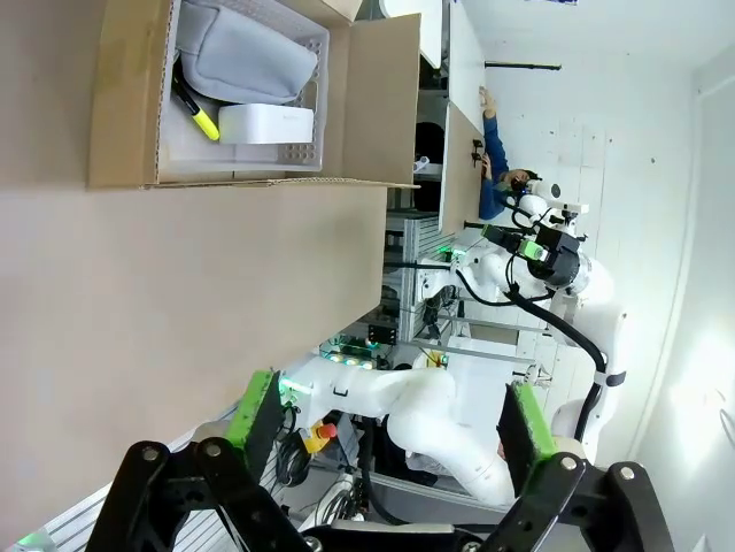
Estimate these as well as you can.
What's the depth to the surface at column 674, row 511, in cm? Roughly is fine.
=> 205 centimeters
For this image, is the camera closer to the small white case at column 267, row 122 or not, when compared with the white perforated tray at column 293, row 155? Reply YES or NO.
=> YES
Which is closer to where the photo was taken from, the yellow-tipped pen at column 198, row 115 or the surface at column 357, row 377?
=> the yellow-tipped pen at column 198, row 115
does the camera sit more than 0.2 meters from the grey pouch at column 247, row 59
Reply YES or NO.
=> YES
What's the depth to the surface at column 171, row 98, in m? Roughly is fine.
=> 0.40 meters
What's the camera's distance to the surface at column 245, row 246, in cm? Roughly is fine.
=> 58 centimeters
